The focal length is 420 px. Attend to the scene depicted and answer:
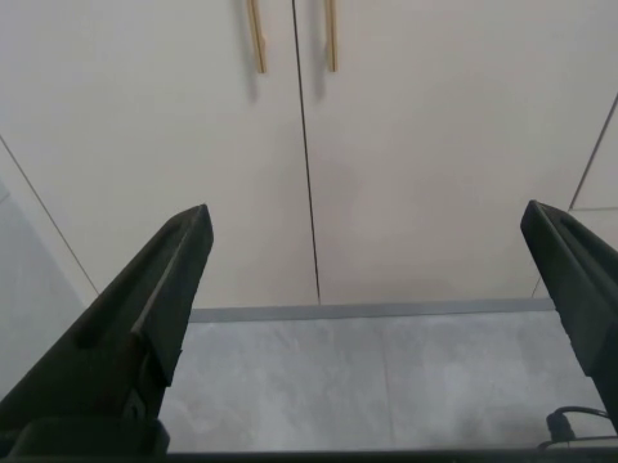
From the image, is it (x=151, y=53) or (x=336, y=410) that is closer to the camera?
(x=151, y=53)

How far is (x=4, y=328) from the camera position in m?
0.626

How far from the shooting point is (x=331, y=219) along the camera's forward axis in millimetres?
650

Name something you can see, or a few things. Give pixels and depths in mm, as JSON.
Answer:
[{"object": "double cabinet doors", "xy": [301, 142], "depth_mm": 562}]

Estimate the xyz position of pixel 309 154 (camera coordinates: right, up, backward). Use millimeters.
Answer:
(2, 103, -577)

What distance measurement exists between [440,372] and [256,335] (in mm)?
375

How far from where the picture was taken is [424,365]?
80.3 cm

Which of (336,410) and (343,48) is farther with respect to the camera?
(336,410)

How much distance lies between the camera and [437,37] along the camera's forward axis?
468 millimetres

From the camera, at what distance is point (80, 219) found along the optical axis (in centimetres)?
66.5

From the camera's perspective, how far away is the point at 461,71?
0.492m

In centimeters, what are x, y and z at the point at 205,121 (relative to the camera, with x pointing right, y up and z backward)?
(-13.0, 14.0, -55.0)

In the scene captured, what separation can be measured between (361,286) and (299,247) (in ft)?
0.467

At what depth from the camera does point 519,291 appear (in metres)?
0.738

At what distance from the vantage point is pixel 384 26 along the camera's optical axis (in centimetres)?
46.5

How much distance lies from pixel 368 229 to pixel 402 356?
31.1cm

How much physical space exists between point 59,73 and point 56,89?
2.2 cm

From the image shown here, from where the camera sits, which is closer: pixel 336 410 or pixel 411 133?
pixel 411 133
